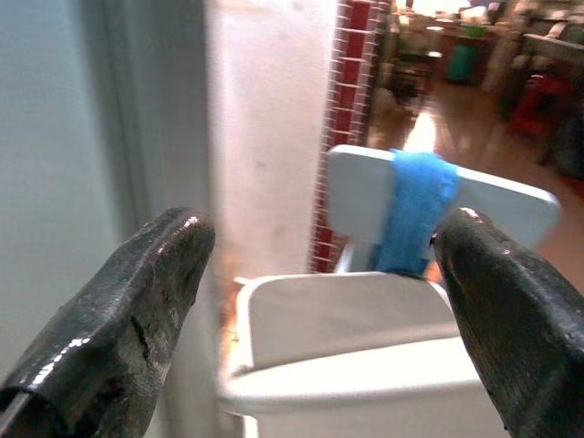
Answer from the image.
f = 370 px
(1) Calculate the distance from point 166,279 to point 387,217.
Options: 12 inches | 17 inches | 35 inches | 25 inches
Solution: 25 inches
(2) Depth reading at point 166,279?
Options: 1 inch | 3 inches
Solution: 3 inches
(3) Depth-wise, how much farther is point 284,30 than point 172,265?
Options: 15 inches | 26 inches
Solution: 26 inches
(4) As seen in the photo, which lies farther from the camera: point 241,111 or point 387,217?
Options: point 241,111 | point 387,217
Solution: point 241,111
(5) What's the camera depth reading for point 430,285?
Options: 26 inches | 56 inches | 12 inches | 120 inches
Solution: 26 inches
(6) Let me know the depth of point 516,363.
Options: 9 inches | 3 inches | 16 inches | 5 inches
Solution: 3 inches
